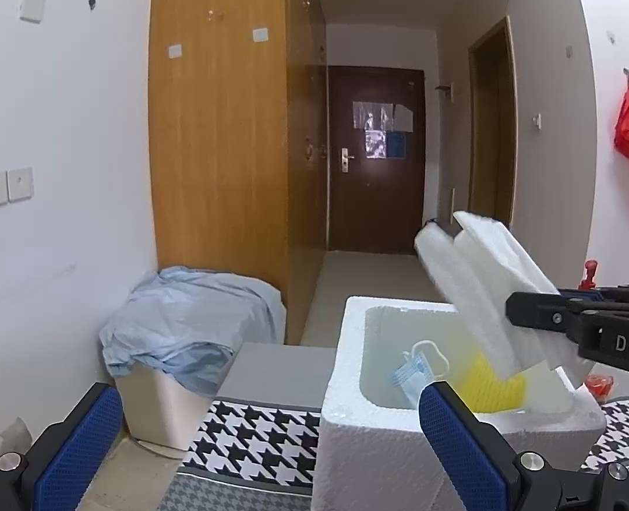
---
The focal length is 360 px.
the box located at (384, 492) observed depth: 0.170 m
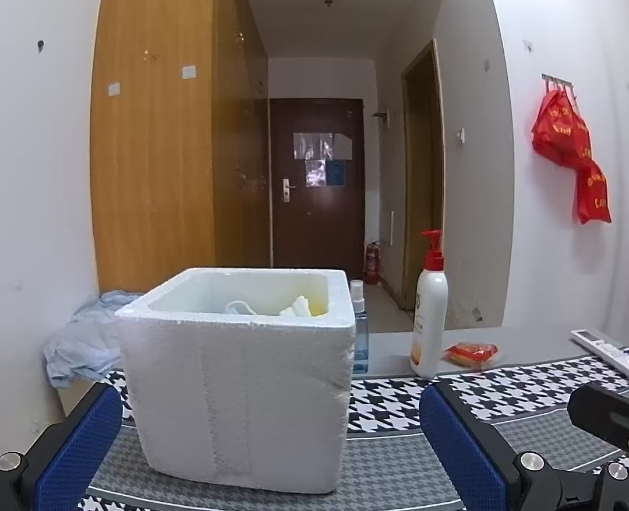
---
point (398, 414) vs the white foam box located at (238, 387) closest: the white foam box located at (238, 387)
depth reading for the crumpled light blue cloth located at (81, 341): 1.048 m
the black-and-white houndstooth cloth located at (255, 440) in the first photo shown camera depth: 0.345 m
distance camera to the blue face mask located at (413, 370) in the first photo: 0.286 m
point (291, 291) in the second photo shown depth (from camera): 0.385 m
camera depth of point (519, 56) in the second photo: 1.235 m
